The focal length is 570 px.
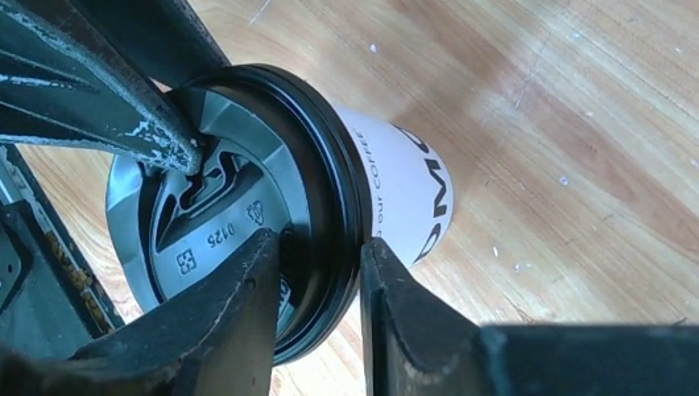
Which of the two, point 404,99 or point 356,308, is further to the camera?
point 356,308

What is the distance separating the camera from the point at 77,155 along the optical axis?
0.379 metres

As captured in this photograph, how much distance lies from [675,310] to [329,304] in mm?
137

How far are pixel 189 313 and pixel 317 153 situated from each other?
6.4 cm

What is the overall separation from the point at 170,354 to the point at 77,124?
10.7 cm

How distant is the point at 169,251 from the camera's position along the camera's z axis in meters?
0.168

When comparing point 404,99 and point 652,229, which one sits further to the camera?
point 404,99

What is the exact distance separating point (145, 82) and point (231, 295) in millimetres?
73

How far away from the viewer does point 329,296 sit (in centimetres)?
15.0

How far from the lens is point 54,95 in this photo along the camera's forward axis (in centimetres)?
14.8

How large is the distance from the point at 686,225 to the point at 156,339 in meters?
0.194

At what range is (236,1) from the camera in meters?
0.302

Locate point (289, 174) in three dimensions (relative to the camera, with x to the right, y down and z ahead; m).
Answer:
(-0.015, -0.006, 0.143)

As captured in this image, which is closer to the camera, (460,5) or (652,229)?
(652,229)

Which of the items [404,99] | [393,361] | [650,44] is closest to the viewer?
[393,361]

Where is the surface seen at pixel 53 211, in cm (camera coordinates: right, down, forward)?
(-21.4, 1.0, 40.6)

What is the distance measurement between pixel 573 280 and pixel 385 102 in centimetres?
11.1

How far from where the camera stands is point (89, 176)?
14.74 inches

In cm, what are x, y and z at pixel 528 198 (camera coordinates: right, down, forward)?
(7.3, 0.0, 23.1)

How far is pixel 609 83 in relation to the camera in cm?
21.3

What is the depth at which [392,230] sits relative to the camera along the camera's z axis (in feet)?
0.556

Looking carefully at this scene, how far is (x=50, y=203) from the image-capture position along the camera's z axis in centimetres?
40.7

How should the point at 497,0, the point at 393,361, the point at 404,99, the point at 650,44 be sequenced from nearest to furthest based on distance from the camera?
the point at 393,361 < the point at 650,44 < the point at 497,0 < the point at 404,99
